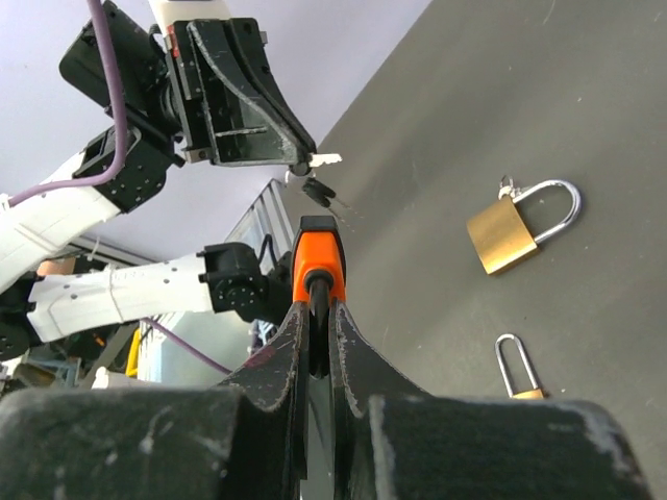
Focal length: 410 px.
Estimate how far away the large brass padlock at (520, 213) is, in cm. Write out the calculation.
Actual span ≈ 9.8 cm
Edges: (477, 251), (561, 180)
Apparent span = √((561 − 477)² + (251 − 180)²) = 110 px
Depth = focal length × actual span ÷ apparent span = 410 × 9.8 ÷ 110 = 36.5 cm
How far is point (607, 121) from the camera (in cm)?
36.1
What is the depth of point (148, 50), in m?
0.330
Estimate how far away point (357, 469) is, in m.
0.044
